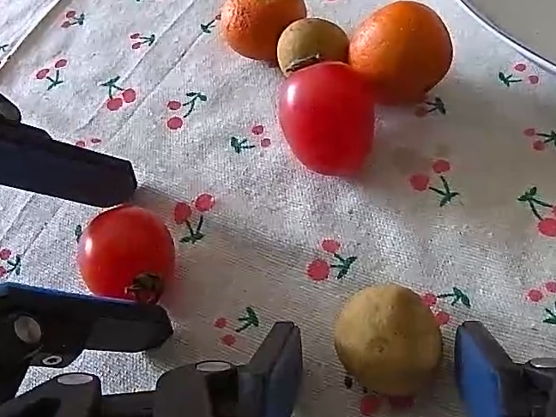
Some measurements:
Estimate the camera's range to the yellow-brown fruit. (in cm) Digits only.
13.9
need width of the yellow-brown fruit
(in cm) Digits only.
2.5
